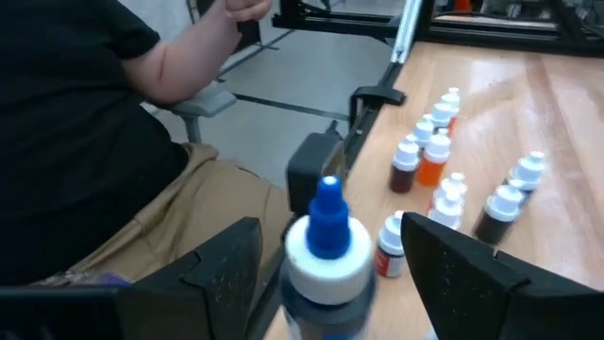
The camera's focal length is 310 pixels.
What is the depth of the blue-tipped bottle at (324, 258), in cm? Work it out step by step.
True size ≈ 2.6 cm
Endpoints: (286, 258), (371, 258)
Apparent size = 371 - 286 = 85 px
Depth = focal length * true size / apparent size = 310 * 2.6 / 85 = 9.5 cm
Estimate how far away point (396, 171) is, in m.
0.23
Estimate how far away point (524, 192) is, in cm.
21.1
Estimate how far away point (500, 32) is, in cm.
48.1
